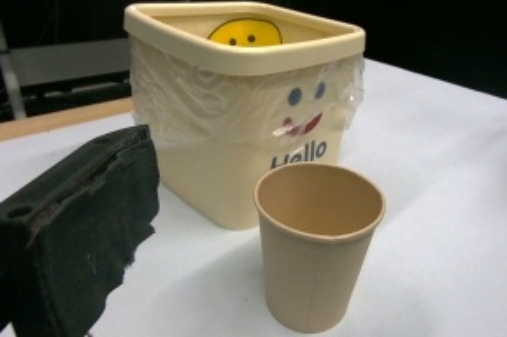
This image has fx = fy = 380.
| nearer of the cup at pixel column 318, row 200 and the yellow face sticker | cup |
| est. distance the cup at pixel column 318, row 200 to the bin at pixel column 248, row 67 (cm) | 9.9 |
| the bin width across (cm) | 18.8 |
